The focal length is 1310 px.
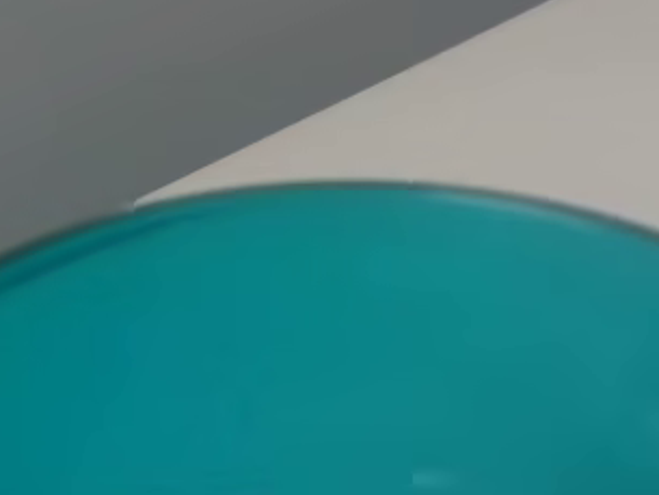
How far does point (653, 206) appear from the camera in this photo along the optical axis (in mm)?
282

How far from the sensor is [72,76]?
1.375 feet

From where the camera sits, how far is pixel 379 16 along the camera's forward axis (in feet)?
1.623

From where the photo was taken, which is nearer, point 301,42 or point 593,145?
point 593,145

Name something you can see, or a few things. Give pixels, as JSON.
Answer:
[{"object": "teal cup", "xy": [318, 403]}]

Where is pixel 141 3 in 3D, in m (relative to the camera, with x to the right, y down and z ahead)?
(-0.060, -0.078, 0.421)

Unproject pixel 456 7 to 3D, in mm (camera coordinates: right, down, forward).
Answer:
(50, -93, 520)

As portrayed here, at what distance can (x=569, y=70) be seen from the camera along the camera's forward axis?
34.2 cm

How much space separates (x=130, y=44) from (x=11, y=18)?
45 mm

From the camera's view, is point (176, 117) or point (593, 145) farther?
point (176, 117)

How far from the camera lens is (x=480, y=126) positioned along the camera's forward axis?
1.028 ft

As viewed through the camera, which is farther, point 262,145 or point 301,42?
point 301,42

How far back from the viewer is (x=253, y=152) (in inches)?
11.82

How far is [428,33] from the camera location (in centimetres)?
51.8

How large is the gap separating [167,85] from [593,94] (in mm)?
169

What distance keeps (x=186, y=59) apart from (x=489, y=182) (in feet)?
0.608

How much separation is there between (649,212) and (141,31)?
206 mm

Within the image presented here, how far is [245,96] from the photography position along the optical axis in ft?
1.552
